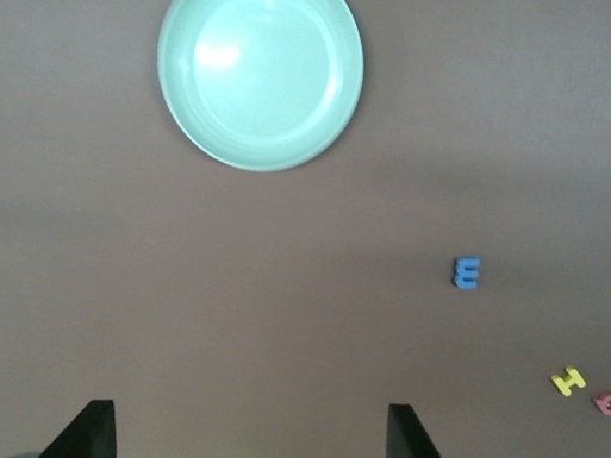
**Please tell me the depth of the spot at x=421, y=229 as seen from the camera. Roughly is fine. Tell me briefly.**
536 millimeters.

**Say how far the spot at x=267, y=163 is from the spot at x=312, y=55. Roughly is fine. Tell me briefly.**
It's about 118 millimeters.

**From where the camera stands, is the spot at x=267, y=6 or the spot at x=421, y=325 closer? Tell me briefly.**
The spot at x=267, y=6 is closest.

**Checking: how far is the spot at x=142, y=230 from my camera right now? Roughly is fine. Tell me briefly.**
523 millimeters, roughly.

**Please tell me the depth of the spot at x=267, y=163 as seen from the camera. Roughly is fine. Tell me briefly.**
Maybe 488 millimeters.

